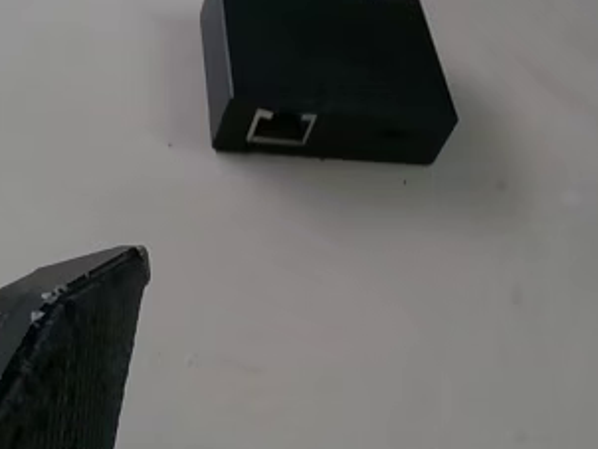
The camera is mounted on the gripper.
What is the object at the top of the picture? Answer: It is a black box-shaped device with a socket that looks like an Ethernet port.
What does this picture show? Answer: It shows a black device with a port in its side resting on a pale surface, with part of a dark gripper at the lower left.
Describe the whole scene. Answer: A black, box-shaped device sits on a pale, slightly marked surface, with a metal-edged port on the side facing the camera. At the lower left, a dark, worn gripper finger with ridges reaches into view. The rest of the surface is mostly bare, apart from a few small specks and faint smudges.
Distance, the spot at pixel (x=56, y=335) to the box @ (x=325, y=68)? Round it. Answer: Straight line: 13 cm.
